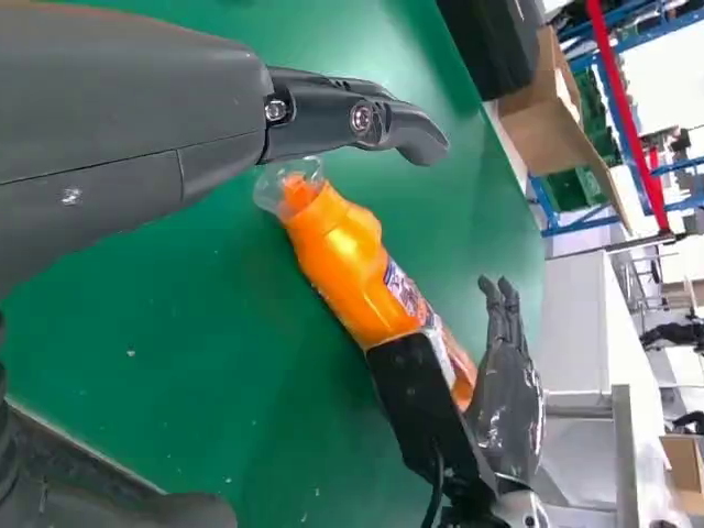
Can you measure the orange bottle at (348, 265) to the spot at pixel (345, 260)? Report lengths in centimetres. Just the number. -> 0.5
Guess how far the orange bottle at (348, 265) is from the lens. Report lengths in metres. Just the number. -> 0.360
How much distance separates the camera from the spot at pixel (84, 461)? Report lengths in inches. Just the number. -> 9.2
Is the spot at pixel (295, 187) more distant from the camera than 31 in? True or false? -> false
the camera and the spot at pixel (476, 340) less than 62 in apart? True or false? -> true
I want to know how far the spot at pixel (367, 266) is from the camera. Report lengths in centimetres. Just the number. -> 36.4
